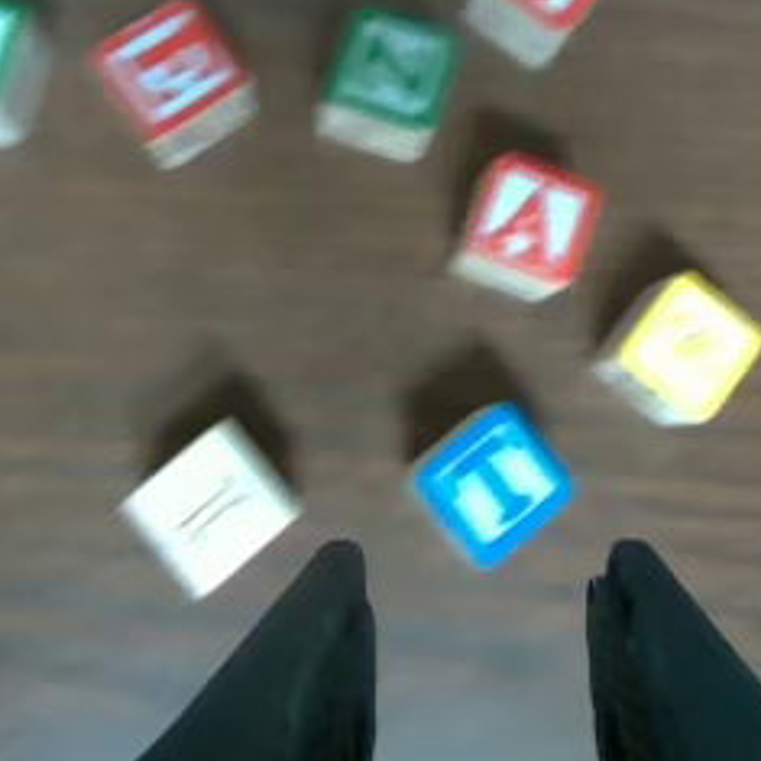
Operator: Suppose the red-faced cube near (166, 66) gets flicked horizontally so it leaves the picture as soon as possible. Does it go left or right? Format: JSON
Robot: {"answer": "left"}
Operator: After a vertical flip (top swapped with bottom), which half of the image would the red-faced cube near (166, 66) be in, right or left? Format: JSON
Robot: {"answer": "left"}
